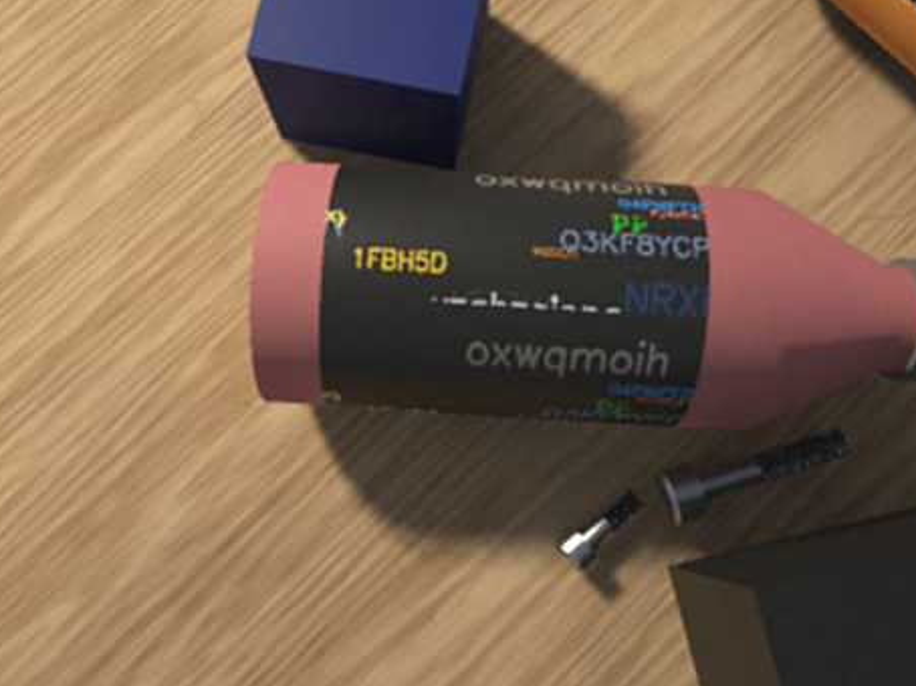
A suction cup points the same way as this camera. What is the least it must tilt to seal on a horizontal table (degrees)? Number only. 10
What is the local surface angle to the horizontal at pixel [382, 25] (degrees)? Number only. 0
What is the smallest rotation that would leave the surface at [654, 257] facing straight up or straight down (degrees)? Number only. 8
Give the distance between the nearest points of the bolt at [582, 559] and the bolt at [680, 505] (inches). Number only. 0.2
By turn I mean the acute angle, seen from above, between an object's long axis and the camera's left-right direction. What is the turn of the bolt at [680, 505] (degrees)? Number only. 18
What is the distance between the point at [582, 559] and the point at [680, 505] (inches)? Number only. 1.1
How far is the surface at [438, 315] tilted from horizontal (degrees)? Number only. 22
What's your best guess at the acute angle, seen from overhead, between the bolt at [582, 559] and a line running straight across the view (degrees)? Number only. 41
